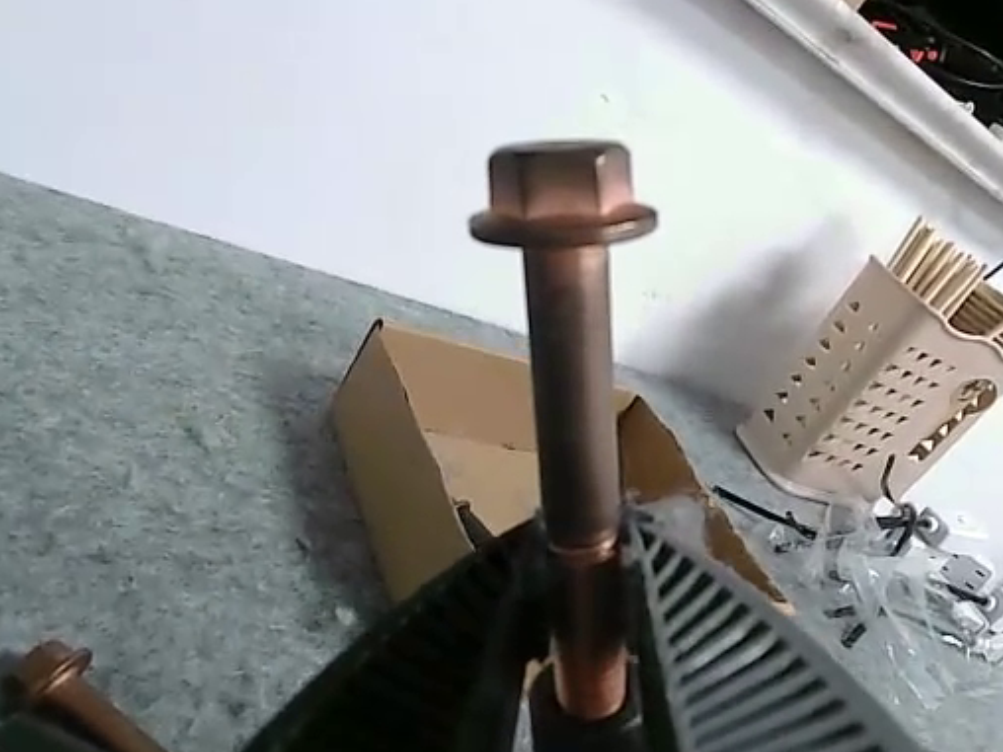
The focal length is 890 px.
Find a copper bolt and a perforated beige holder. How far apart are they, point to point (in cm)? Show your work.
Copper bolt: pixel (563, 202), depth ≈ 10.0 cm
Perforated beige holder: pixel (919, 346), depth ≈ 57.9 cm
Difference in the image plane ≈ 20.7 cm
Depth difference = 57.9 − 10.0 = 47.9 cm
Straight-line distance = √(difference in the image plane² + depth difference²) = √(20.7² + 47.9²) = 52.2 cm
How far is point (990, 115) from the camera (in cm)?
71.1
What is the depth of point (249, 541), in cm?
29.7
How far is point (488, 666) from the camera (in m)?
0.103
